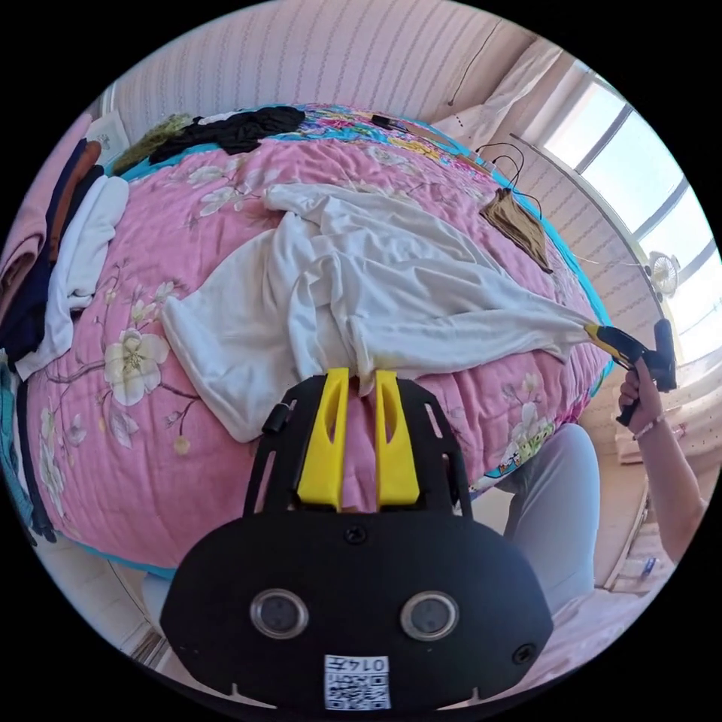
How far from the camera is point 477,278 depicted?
0.237 m

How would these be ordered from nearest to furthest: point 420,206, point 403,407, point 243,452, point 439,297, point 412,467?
point 412,467 → point 403,407 → point 243,452 → point 439,297 → point 420,206

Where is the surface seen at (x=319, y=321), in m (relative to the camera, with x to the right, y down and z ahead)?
(-0.040, -0.042, 0.184)

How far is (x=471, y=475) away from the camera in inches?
7.37

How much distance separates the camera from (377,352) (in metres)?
0.178

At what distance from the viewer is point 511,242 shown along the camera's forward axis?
14.48 inches

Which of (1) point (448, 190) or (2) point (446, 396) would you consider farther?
(1) point (448, 190)

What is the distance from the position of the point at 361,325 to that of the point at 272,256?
0.114 meters

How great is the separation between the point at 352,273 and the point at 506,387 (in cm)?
21.7

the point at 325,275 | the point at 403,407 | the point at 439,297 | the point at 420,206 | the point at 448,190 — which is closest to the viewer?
the point at 403,407

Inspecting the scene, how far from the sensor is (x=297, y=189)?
9.23 inches

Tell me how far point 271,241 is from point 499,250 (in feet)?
1.304

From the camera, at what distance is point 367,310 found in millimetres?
194

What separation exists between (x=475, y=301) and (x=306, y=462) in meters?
0.256

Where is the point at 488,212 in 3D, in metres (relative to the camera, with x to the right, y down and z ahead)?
(0.302, -0.377, 0.376)

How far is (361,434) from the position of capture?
0.168 meters

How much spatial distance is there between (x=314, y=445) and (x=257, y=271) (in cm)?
19.1

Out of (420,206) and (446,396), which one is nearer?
(446,396)

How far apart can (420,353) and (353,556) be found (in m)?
0.171

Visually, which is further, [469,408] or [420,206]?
[420,206]

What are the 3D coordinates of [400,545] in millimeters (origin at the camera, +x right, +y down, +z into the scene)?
(9, 45, 43)

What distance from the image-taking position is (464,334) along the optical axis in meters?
0.217

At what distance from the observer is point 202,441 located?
0.442 feet
